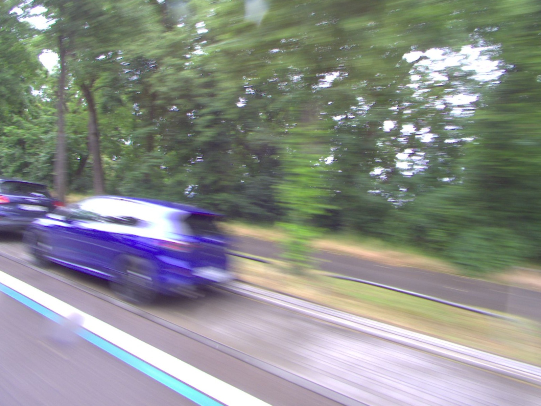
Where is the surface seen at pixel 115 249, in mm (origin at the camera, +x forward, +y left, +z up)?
(4838, 2261, -649)

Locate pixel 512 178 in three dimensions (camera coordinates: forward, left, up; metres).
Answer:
(9.17, -6.59, 0.64)

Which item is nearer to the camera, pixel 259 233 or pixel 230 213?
pixel 259 233

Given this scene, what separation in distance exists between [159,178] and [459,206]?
19.1 metres

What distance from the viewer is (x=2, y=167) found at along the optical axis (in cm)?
2683

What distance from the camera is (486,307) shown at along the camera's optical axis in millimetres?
6960

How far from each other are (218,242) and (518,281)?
8496 millimetres

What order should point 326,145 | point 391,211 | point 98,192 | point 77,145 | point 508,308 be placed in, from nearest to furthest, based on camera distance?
point 508,308
point 326,145
point 391,211
point 98,192
point 77,145

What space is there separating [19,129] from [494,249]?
109 ft

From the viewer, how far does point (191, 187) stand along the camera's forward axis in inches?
606

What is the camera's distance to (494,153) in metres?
8.67

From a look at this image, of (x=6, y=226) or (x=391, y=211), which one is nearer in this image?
(x=6, y=226)

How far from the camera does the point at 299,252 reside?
6984mm

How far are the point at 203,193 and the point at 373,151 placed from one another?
804 cm

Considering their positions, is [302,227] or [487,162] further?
[487,162]

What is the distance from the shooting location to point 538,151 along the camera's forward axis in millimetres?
7802

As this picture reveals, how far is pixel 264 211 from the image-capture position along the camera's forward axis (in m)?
16.6

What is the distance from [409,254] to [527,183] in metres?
3.73

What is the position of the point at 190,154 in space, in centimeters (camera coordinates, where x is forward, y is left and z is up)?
(1717, 409, 240)

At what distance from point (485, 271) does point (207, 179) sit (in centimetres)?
1108

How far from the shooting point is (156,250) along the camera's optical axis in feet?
14.7

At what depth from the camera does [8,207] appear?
764cm

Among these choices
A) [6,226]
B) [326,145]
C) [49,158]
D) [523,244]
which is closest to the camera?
[6,226]
